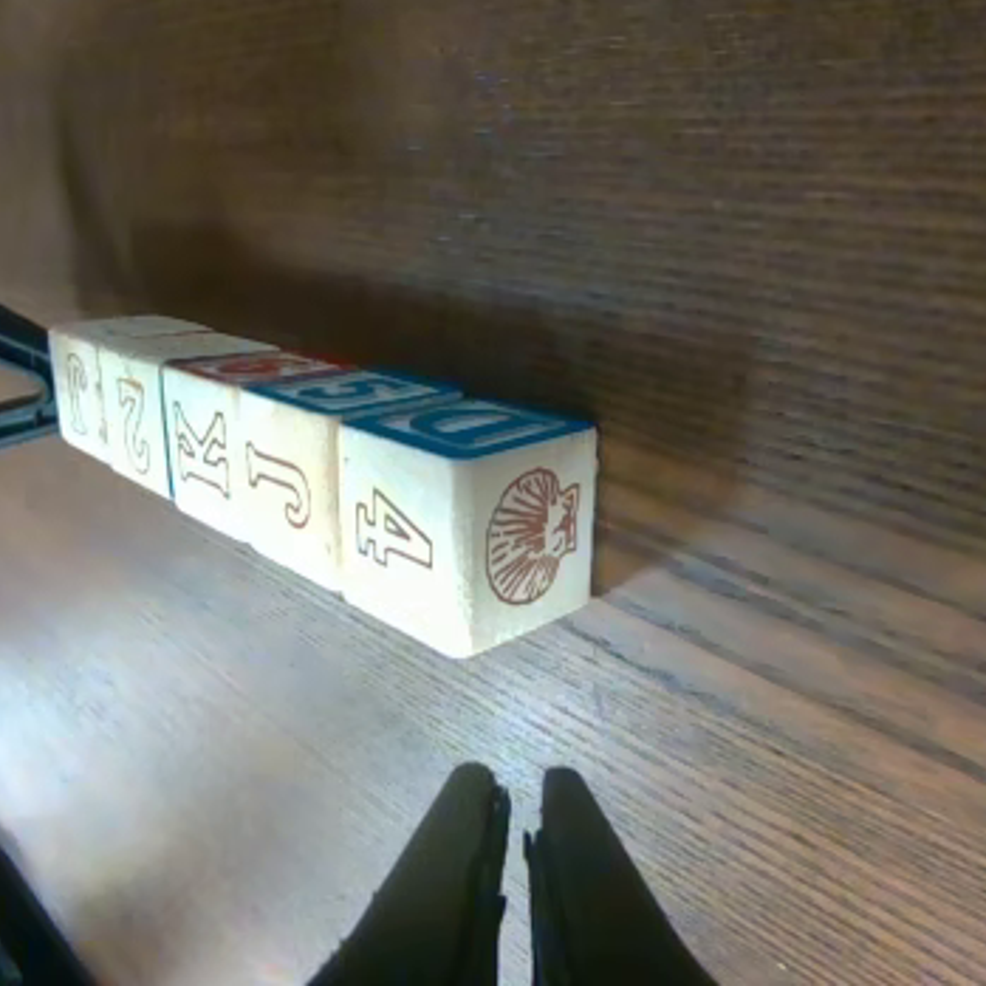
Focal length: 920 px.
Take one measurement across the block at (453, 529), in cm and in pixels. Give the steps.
Real span ≈ 3.9 cm
Edge pixels: (346, 529), (591, 529)
Span in the image = 591 − 346 = 245 px
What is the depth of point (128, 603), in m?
0.306
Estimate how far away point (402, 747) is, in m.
0.204
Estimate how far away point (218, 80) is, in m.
0.203
